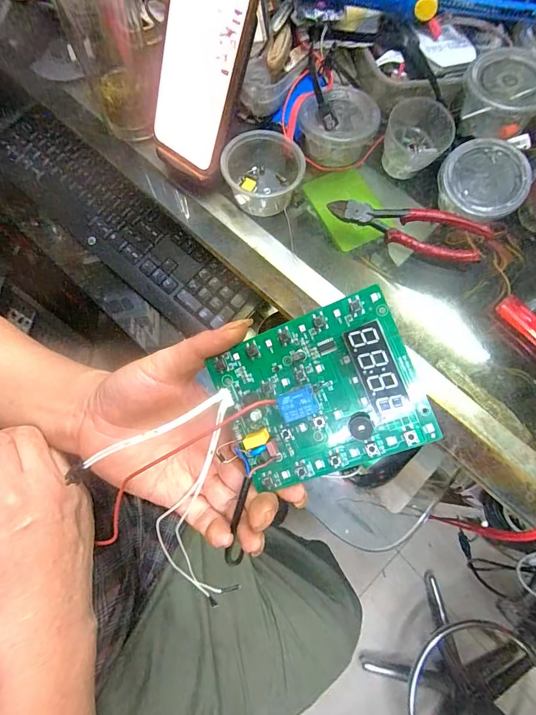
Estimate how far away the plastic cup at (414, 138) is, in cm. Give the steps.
Opposite edges: (409, 97), (409, 179)
Physical span ~ 8.2 cm
Span in pixels = 179 - 97 = 82 px
Focal length ~ 360 px
Distance = focal length * physical span / span in pixels = 360 * 8.2 / 82 = 36.0 cm
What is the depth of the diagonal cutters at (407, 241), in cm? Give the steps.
Opposite edges: (334, 201), (491, 240)
Physical span ~ 15.9 cm
Span in pixels = sqrt((491 - 334)**2 + (240 - 201)**2) = 162 px
Distance = focal length * physical span / span in pixels = 360 * 15.9 / 162 = 35.3 cm
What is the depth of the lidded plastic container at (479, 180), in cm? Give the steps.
Opposite edges: (436, 180), (532, 180)
Physical span ~ 9.4 cm
Span in pixels = 532 - 436 = 96 px
Distance = focal length * physical span / span in pixels = 360 * 9.4 / 96 = 35.2 cm
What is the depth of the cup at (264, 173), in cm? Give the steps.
Opposite edges: (262, 129), (262, 217)
Physical span ~ 8.7 cm
Span in pixels = 217 - 129 = 88 px
Distance = focal length * physical span / span in pixels = 360 * 8.7 / 88 = 35.6 cm
